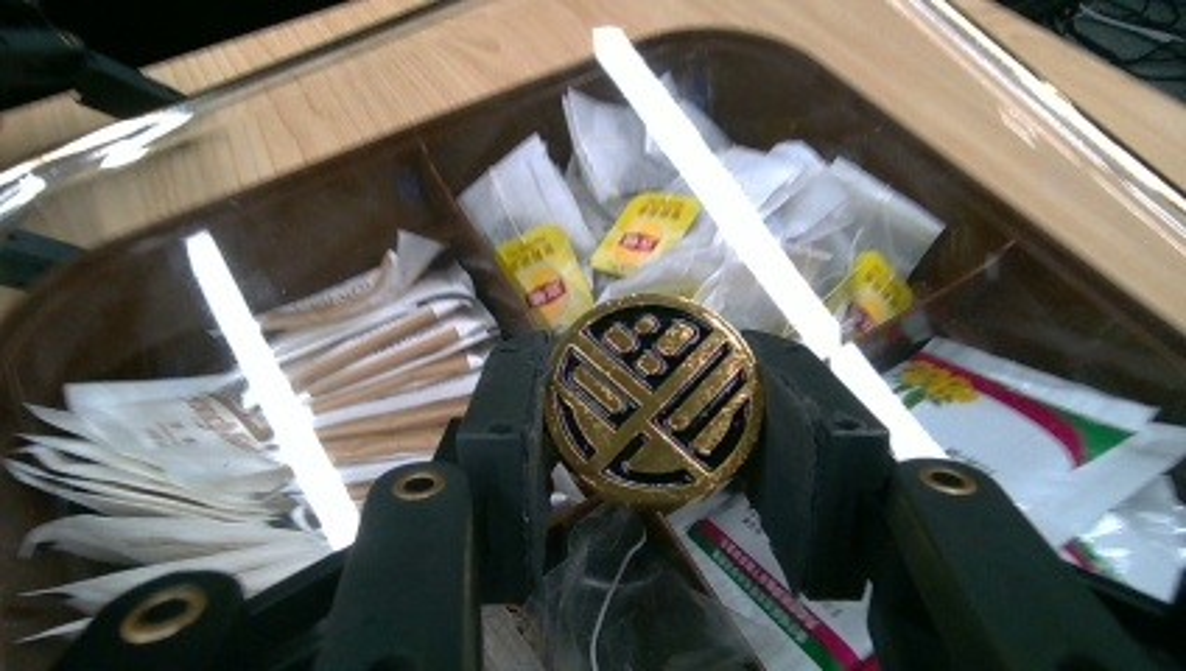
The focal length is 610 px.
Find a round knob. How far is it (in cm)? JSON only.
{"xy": [653, 401], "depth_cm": 9.0}
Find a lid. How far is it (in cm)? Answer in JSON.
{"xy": [728, 180], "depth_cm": 18.5}
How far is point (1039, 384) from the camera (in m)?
0.161
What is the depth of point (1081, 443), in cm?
14.0
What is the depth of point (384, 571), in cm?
5.5
